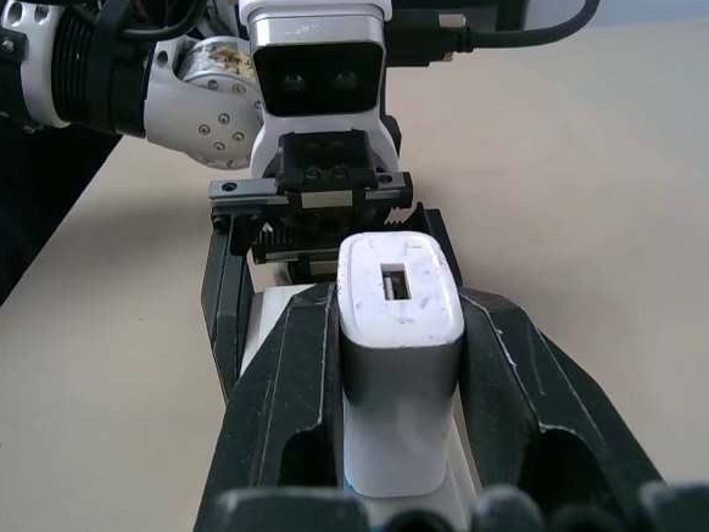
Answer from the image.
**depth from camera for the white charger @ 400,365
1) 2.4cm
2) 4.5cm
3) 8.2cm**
3)

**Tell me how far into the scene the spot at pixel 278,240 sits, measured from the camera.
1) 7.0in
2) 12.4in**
1)

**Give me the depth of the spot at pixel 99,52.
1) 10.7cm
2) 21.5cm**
2)

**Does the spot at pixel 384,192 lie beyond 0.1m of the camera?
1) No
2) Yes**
2)

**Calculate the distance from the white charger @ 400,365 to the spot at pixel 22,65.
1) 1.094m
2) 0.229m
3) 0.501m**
2)

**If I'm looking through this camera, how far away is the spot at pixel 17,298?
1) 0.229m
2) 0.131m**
1)

